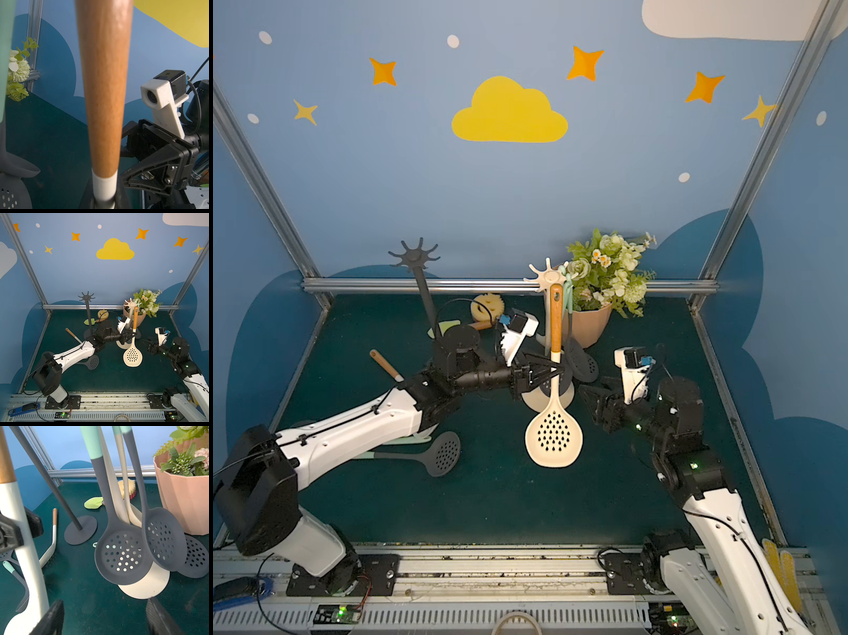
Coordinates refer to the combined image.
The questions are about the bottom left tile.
Query: Should the TCP slide left or right to align with the rack located at 149,585? Answer in JSON.
Result: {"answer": "right"}
Query: How far does the TCP still need to travel forward to reach the level of the rack located at 149,585, in cm? Answer in JSON.
Result: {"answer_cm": 18.1}
